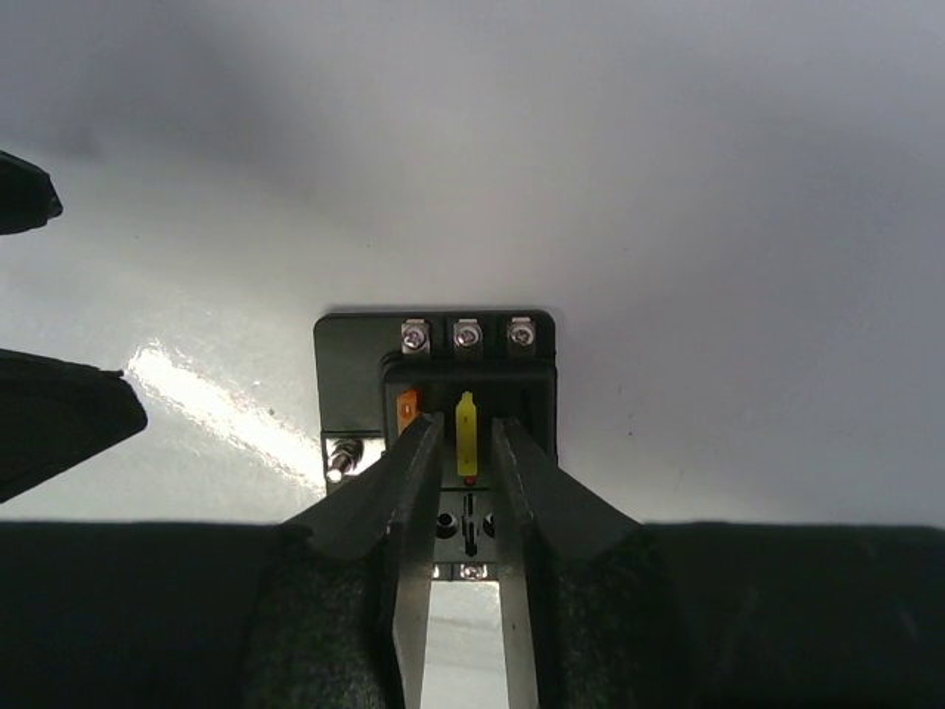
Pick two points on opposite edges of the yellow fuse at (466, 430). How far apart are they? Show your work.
Physical span ≈ 2.4 cm
Edge pixels: (466, 392), (466, 477)
Span in the image = 477 - 392 = 85 px
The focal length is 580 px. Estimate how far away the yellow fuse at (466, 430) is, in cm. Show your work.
Distance from the camera = focal length × physical span / span in the image = 580 × 2.4 / 85 = 16.4 cm
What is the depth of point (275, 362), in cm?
17.9
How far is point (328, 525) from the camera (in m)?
0.08
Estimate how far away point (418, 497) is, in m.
0.10
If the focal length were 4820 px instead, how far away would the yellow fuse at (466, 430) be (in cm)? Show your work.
Distance from the camera = focal length × physical span / span in the image = 4820 × 2.4 / 85 = 136.1 cm
